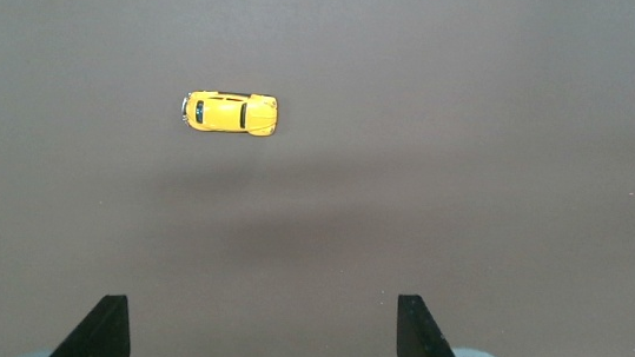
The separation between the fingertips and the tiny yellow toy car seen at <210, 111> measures 37.1 cm.
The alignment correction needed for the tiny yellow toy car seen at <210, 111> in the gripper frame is 8.4 cm to the left and 5.4 cm up.
